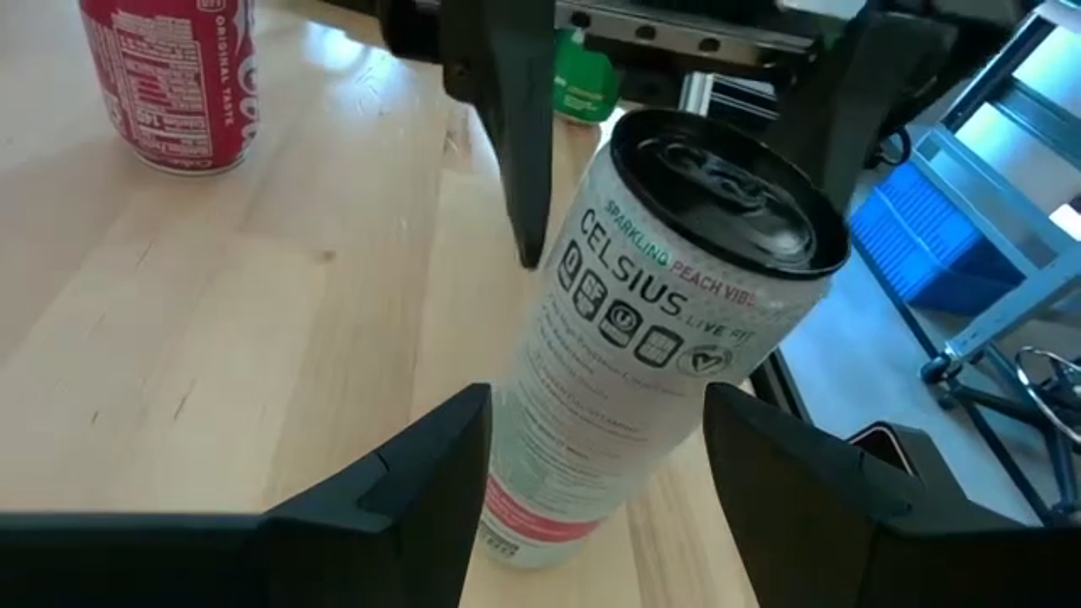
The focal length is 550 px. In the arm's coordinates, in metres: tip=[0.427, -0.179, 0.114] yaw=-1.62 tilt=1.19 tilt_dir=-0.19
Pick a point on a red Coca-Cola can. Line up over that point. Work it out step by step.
Red Coca-Cola can: at (171, 44)
Spot straight below the gripper: (458, 604)
Offset right in the picture: about -0.164 m
Offset up in the picture: about 0.176 m
Picture right, in the arm's axes = (cos(yaw), sin(yaw)) = (cos(-1.62), sin(-1.62)) = (-0.049, -0.999)
Picture up, in the arm's axes = (-sin(yaw), cos(yaw)) = (0.999, -0.049)
Move = offset right * picture right + offset up * picture up = -0.164 * (-0.049, -0.999) + 0.176 * (0.999, -0.049) = (0.184, 0.155) m
Target = tip + move = (0.427, -0.179) + (0.184, 0.155) = (0.611, -0.024) m
Length of the move = sqrt(0.184^2 + 0.155^2) = 0.241 m
Lined up before moving (within 0.02 m)? 0.241 >= 0.02, so no
